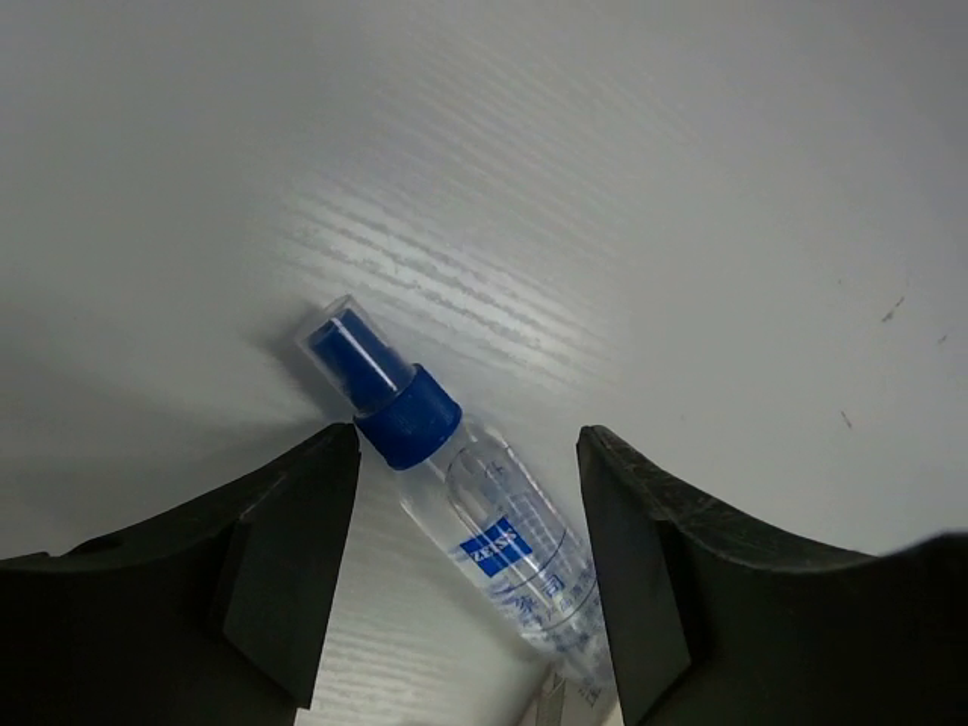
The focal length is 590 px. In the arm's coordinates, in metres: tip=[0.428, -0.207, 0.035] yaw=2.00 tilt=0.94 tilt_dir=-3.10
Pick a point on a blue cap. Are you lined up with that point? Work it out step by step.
Blue cap: at (406, 419)
Going straight down, the gripper lands at: (462, 435)
Error right in the picture: about -0.015 m
Error up in the picture: about 0.005 m
Picture right, in the arm's axes = (cos(yaw), sin(yaw)) = (cos(2.00), sin(2.00)) = (-0.416, 0.909)
Picture up, in the arm's axes = (-sin(yaw), cos(yaw)) = (-0.909, -0.416)
Move = error right * picture right + error up * picture up = -0.015 * (-0.416, 0.909) + 0.005 * (-0.909, -0.416) = (0.002, -0.016) m
New position = tip + move = (0.428, -0.207) + (0.002, -0.016) = (0.430, -0.223) m
Length of the move = sqrt(0.002^2 + (-0.016)^2) = 0.016 m
Lined up (within 0.02 m)? 0.016 < 0.02, so yes
